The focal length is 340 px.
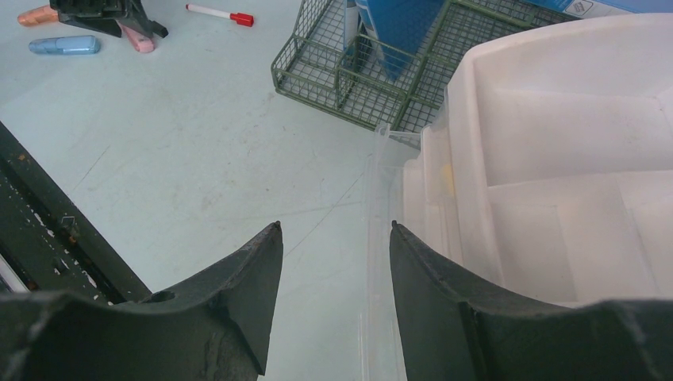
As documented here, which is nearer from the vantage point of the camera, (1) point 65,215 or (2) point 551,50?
(2) point 551,50

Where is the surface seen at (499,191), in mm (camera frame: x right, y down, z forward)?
(87, 1, 186)

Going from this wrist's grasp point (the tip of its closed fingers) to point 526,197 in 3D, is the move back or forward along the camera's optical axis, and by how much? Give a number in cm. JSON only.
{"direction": "forward", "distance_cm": 2.8}

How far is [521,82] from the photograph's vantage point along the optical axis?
0.235 meters

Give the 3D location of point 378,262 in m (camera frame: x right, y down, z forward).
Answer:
(0.046, 0.083, 0.395)

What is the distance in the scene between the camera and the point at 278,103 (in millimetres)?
470

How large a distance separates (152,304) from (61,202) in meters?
0.439

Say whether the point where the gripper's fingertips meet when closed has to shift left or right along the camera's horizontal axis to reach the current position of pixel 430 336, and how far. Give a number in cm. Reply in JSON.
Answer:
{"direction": "right", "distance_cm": 2.5}

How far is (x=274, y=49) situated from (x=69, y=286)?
1.289ft

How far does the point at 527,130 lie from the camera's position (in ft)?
0.758

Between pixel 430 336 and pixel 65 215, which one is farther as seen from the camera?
pixel 65 215

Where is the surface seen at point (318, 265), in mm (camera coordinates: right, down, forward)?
(-23, 85, 389)

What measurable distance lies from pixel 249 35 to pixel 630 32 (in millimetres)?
461

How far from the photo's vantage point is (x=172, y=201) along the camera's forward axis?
40.5 cm

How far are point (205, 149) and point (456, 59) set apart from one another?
0.393 meters

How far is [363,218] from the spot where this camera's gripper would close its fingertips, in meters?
0.268

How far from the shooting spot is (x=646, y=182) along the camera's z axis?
16.7 centimetres

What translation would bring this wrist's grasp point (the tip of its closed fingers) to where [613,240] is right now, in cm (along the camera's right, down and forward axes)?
(12.9, 0.7, 0.8)

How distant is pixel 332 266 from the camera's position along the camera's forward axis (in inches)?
15.35

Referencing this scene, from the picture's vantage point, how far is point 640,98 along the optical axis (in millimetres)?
241

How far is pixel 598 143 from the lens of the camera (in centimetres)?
23.0

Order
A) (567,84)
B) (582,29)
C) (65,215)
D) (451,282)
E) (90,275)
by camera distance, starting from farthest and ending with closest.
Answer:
(65,215)
(90,275)
(567,84)
(582,29)
(451,282)

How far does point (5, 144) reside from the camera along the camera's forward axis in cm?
42.1

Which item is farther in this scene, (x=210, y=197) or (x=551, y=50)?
(x=210, y=197)

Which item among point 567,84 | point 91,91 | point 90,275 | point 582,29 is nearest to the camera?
point 582,29

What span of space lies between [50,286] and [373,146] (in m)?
0.398

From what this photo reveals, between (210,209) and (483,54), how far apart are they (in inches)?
12.89
